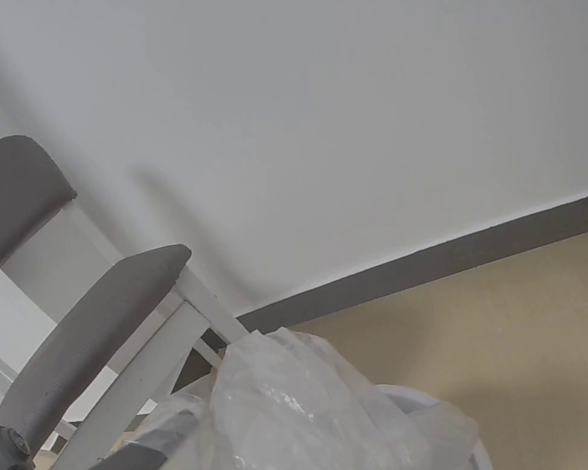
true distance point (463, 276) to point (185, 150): 0.671 m
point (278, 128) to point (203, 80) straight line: 0.170 m
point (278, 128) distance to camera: 0.606 m
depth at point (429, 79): 0.509 m
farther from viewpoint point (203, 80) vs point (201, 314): point (203, 80)
